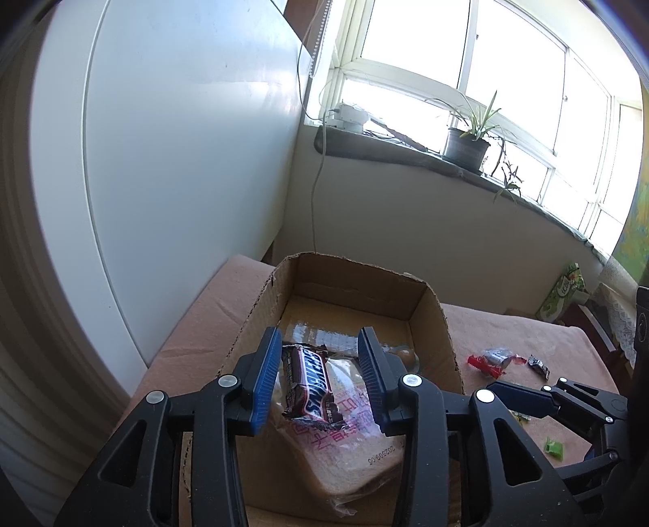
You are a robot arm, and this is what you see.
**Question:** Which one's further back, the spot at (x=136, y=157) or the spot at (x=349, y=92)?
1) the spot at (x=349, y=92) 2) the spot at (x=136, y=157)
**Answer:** 1

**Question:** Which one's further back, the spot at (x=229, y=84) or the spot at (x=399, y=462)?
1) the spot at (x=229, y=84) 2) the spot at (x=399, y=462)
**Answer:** 1

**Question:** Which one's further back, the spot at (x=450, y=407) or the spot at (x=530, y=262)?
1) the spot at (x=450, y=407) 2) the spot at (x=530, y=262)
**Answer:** 2

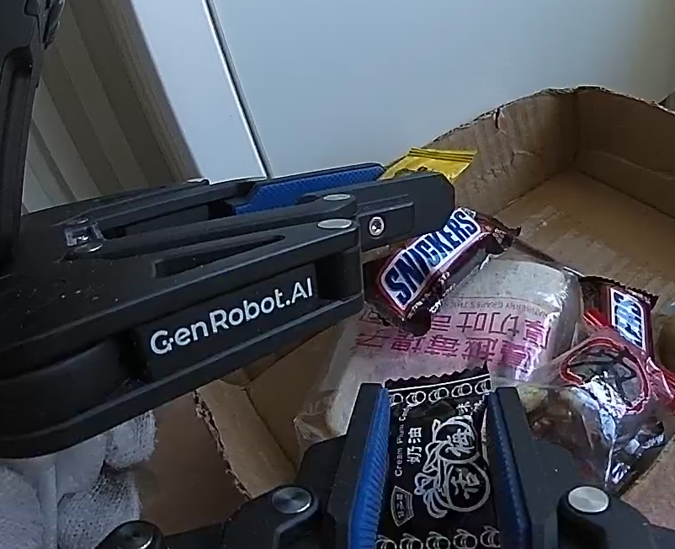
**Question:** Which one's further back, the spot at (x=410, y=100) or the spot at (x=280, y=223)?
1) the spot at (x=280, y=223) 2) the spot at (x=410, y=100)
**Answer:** 2

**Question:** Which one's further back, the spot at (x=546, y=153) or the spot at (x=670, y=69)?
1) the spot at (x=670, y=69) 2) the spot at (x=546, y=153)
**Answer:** 1

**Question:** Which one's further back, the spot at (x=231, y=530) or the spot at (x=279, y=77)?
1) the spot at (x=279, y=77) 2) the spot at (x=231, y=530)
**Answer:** 1

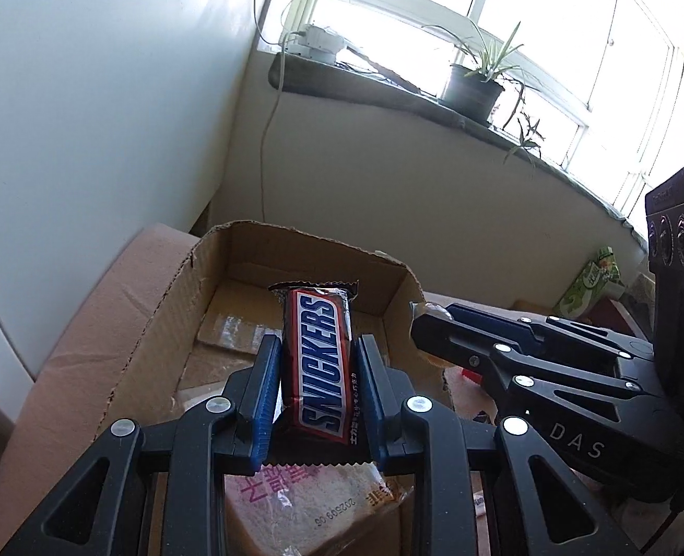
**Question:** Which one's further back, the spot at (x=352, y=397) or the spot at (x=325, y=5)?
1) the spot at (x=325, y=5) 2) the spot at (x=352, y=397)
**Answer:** 1

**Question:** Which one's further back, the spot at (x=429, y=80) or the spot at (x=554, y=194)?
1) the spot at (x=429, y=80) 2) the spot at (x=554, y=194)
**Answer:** 1

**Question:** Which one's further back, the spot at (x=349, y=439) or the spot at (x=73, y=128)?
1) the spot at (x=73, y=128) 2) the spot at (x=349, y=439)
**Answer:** 1

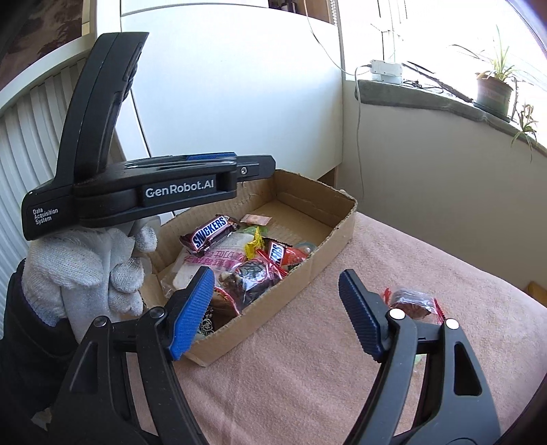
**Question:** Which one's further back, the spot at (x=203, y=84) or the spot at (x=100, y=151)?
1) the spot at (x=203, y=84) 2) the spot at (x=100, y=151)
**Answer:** 1

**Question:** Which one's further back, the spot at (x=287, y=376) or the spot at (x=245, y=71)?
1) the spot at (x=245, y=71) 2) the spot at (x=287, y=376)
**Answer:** 1

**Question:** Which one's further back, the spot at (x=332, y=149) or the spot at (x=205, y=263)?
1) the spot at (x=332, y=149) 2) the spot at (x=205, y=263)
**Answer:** 1

